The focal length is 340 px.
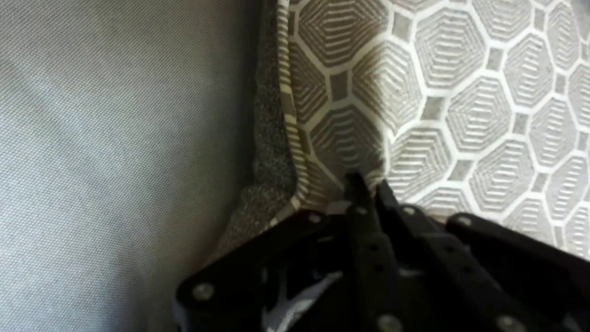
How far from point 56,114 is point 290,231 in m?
0.17

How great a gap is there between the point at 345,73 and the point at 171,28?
14.1 cm

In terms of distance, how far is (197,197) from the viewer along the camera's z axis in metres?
0.24

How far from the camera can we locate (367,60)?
16.1cm

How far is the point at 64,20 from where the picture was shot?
200 mm

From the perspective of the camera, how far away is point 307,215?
0.395 ft

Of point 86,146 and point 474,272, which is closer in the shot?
point 474,272

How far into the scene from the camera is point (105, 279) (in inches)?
7.93

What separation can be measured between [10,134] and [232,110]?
130 mm

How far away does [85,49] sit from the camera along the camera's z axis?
0.20 metres

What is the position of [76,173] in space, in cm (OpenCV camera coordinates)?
(-12.8, 0.4, 19.6)

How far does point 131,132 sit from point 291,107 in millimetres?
111

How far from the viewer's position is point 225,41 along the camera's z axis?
0.842ft

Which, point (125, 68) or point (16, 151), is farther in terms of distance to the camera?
point (125, 68)

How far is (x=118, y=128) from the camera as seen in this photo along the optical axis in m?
0.21

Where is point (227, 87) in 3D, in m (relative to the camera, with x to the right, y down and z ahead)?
(-0.053, -0.060, 0.254)

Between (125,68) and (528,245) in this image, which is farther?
(125,68)

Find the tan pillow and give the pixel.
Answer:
(465, 106)
